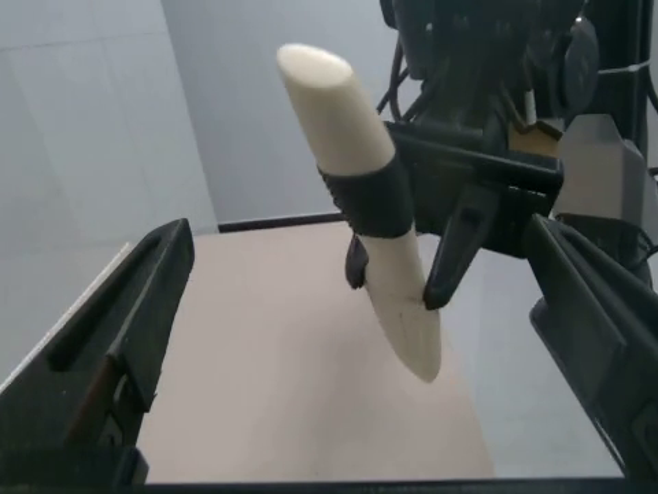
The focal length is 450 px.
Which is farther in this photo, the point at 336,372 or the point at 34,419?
the point at 336,372

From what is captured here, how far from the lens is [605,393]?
89mm

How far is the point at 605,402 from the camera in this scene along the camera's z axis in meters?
0.088

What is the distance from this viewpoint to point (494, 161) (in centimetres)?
22.4

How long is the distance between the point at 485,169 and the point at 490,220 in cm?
2.9

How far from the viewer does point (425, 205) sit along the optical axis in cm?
24.6

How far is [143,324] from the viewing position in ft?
0.300

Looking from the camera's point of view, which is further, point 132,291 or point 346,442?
point 346,442

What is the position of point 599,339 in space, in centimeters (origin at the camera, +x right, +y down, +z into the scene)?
(5.4, 1.9, 8.9)

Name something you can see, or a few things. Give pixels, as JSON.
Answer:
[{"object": "black knurled band", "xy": [369, 206]}]

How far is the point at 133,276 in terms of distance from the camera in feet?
0.326

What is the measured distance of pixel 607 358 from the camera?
0.282ft

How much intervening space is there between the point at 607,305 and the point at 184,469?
467 millimetres

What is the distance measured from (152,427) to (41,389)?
491mm

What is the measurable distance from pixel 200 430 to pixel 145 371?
454 millimetres

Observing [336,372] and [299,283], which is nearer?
[336,372]

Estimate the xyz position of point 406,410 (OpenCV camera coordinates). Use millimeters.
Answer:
(85, 181, 492)

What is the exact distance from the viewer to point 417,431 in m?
0.466
